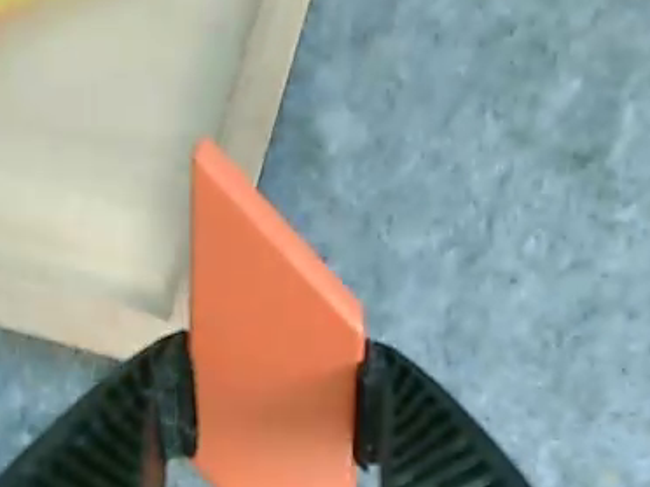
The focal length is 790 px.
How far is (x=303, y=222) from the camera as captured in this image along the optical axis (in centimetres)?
16.8

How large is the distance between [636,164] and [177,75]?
0.334 feet

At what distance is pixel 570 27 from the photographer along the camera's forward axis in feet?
0.563

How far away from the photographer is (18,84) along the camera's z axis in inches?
6.23

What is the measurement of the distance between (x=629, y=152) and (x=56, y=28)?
0.125 metres

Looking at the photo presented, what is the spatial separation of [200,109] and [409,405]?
8.3cm

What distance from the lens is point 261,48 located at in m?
0.158

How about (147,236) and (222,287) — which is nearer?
(222,287)

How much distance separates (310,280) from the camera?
11.0cm

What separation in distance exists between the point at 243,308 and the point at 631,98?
108mm

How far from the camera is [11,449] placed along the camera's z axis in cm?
16.5

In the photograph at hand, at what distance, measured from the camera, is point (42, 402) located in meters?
0.165

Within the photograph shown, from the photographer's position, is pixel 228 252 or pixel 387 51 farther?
pixel 387 51

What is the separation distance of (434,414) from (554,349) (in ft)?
0.261

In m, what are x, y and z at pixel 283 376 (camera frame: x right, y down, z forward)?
(-0.006, 0.019, 0.116)

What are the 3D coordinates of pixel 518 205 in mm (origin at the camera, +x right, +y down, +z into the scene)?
(42, -8, 173)

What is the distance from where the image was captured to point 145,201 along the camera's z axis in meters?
0.163

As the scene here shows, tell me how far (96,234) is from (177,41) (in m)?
0.043

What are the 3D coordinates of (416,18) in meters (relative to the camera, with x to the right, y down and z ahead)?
(0.020, -0.048, 0.168)

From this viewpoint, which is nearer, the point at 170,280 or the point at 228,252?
the point at 228,252

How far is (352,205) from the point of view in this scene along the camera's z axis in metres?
0.169
